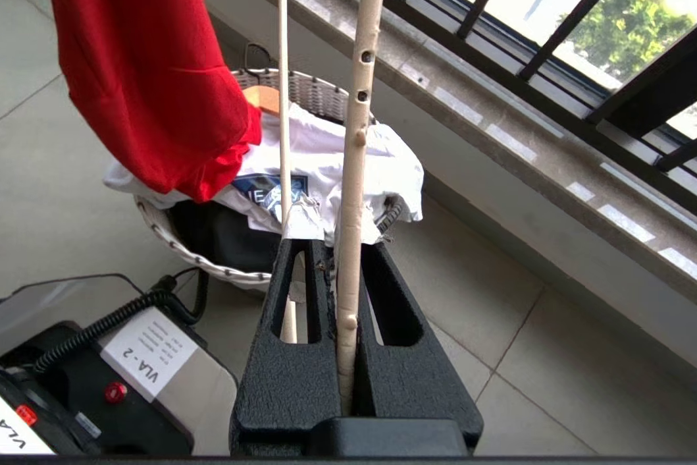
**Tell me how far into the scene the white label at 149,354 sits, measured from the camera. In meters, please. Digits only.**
0.602

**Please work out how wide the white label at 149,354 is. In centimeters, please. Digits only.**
9.9

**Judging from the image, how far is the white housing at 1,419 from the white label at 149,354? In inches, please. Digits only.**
9.8

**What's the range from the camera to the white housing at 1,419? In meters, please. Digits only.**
0.358

